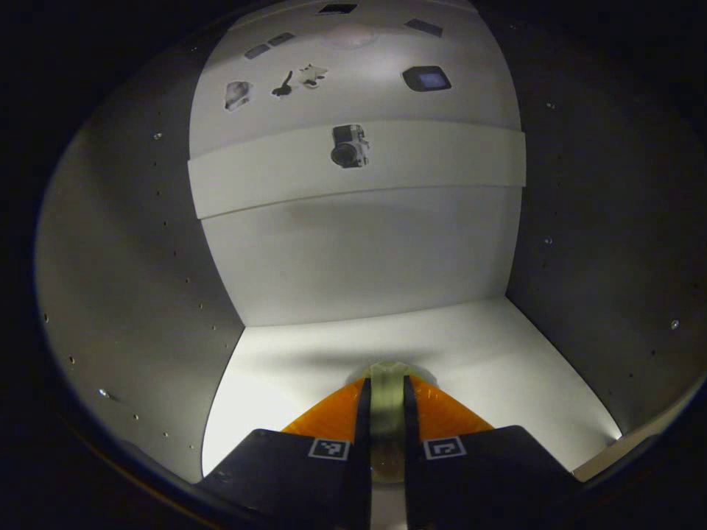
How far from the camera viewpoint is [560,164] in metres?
0.13

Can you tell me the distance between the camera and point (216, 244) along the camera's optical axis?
0.24 meters

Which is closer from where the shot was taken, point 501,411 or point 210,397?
point 501,411

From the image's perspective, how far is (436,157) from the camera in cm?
19.1

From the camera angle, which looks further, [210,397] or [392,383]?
[210,397]

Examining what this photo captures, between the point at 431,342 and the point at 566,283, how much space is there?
6.35 inches

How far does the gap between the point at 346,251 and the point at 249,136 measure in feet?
0.56

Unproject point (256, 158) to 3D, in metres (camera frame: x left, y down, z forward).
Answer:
(0.098, -0.117, 0.197)

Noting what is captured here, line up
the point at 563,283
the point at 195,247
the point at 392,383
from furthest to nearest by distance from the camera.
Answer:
the point at 195,247
the point at 563,283
the point at 392,383

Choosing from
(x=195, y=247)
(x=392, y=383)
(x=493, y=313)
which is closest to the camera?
(x=392, y=383)

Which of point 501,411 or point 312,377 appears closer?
point 501,411

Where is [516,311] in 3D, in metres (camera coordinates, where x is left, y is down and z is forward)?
(-0.209, 0.070, 0.247)

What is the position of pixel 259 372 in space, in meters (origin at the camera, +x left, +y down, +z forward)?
(0.110, 0.135, 0.226)

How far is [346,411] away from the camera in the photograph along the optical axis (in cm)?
9.2

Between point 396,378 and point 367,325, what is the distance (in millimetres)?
157

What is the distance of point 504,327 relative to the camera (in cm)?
22.9

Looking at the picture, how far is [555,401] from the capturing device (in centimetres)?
11.6

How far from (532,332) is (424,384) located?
0.632 ft

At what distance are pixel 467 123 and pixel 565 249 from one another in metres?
0.17

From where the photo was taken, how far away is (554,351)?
6.71 inches

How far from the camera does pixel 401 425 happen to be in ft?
0.26

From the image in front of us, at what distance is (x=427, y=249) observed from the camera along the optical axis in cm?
24.0

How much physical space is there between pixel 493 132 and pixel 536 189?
0.08 metres
